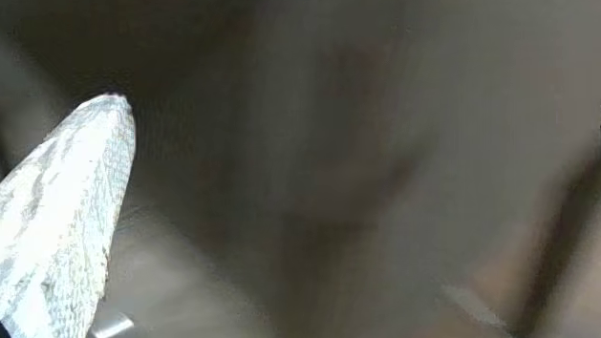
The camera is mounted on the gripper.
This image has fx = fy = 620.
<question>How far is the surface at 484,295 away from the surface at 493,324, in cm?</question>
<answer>Best guess: 4.9 centimetres.</answer>
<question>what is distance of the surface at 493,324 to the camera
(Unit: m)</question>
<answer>It's roughly 0.852 metres from the lens.</answer>
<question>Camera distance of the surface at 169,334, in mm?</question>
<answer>I'd estimate 822 millimetres.</answer>
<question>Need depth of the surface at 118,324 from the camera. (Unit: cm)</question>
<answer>Depth: 83.4 centimetres.</answer>
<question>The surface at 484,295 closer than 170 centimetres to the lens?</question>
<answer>yes</answer>
